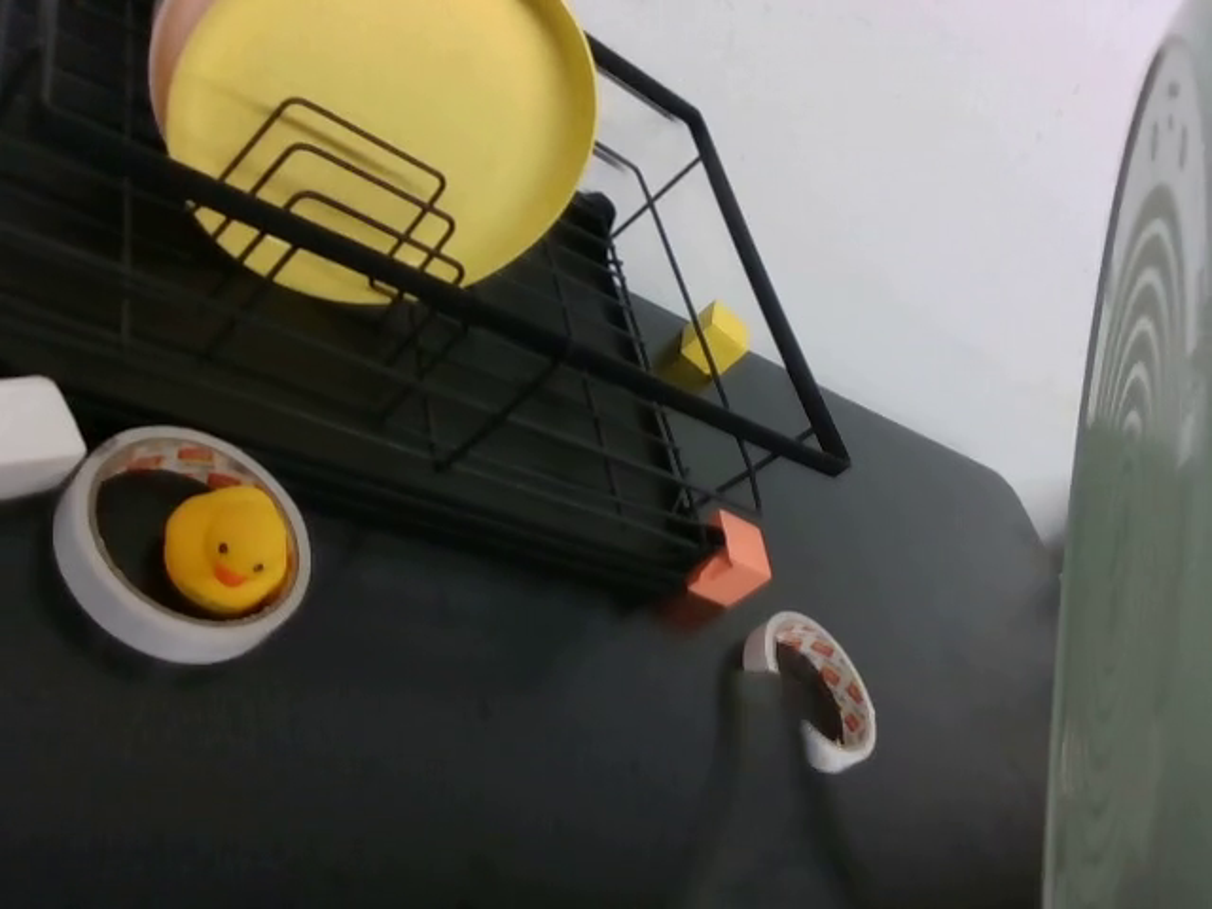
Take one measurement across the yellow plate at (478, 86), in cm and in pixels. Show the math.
Actual size ~ 19.5 cm
Edges: (167, 142), (591, 142)
Apparent size = 591 - 167 = 424 px
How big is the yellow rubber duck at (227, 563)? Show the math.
Actual size ~ 5.3 cm
Edges: (227, 487), (227, 616)
Apparent size = 616 - 487 = 129 px
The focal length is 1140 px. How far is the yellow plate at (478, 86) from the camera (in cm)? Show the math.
Distance from the camera = focal length * actual size / apparent size = 1140 * 19.5 / 424 = 52.4 cm
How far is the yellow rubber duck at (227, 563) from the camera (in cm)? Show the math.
Distance from the camera = focal length * actual size / apparent size = 1140 * 5.3 / 129 = 46.8 cm
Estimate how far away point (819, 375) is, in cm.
103.0
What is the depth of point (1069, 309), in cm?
103.5
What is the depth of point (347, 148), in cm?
55.6
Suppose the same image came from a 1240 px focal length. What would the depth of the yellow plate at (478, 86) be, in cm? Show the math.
Distance from the camera = focal length * actual size / apparent size = 1240 * 19.5 / 424 = 57.0 cm
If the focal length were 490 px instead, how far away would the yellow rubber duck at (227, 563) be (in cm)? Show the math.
Distance from the camera = focal length * actual size / apparent size = 490 * 5.3 / 129 = 20.1 cm
